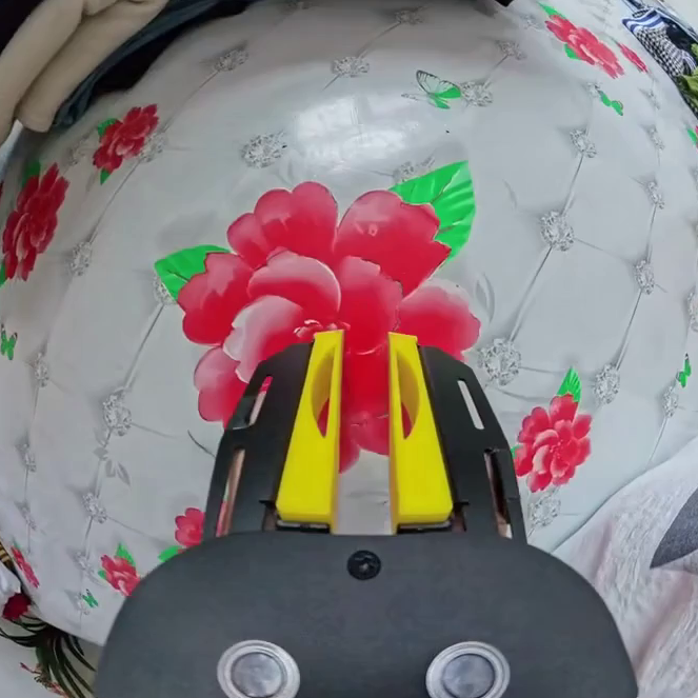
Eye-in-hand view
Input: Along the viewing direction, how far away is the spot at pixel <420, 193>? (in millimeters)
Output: 219 mm, roughly.
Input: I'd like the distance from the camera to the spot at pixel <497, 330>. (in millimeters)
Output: About 221 mm from the camera.
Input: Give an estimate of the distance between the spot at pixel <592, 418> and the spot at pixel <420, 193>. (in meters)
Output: That's roughly 0.265 m.
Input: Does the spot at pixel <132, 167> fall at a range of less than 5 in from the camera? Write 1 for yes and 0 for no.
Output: 0
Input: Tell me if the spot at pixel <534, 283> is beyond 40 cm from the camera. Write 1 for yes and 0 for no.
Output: 0
